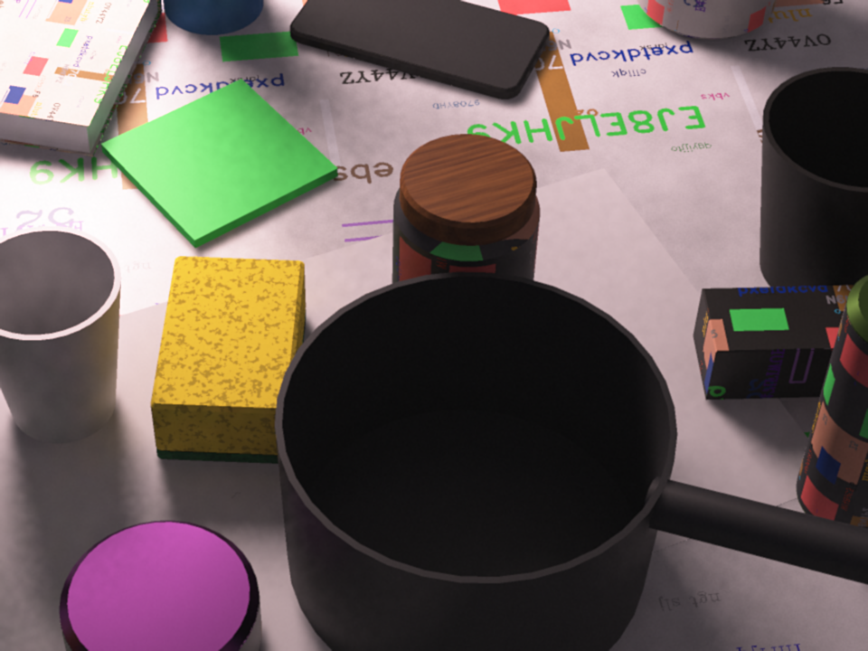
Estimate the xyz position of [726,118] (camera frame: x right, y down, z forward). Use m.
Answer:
(0.167, -0.118, 1.071)

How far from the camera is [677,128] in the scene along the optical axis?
41.91 inches

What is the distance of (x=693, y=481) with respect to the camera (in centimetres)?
89.4

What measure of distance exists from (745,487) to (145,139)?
384 mm

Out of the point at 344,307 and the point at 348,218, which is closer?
the point at 344,307

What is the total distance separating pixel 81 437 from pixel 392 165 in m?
0.24

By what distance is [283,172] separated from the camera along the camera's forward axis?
1022 millimetres

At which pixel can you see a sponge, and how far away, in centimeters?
(226, 357), 88.6 centimeters

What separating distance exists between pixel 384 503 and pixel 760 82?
14.90 inches

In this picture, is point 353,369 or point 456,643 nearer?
point 456,643

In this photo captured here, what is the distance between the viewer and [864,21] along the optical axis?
1135 mm

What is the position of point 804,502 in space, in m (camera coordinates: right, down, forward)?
(0.173, 0.082, 0.876)

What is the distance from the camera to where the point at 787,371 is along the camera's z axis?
0.92 m

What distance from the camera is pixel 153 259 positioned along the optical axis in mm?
984

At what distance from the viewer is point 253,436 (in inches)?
34.58

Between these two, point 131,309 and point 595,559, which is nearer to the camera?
point 595,559

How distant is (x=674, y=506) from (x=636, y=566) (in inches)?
1.56

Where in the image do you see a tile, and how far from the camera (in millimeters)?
(219, 162), 1026 millimeters

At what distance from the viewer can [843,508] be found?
855 millimetres
